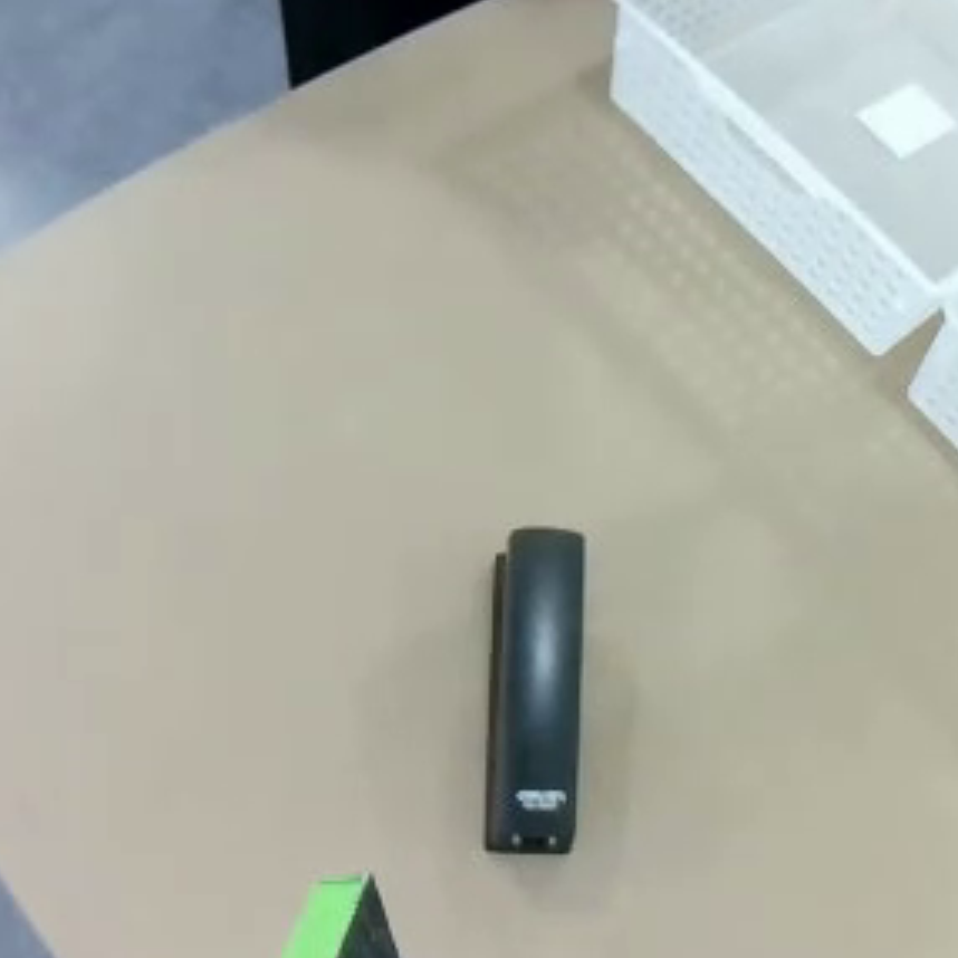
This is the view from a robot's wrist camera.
- the small black stapler size along longest axis: 0.116 m
- the small black stapler width across: 0.033 m
- the small black stapler @ (537,695) to the tan table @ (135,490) dist: 0.193 m
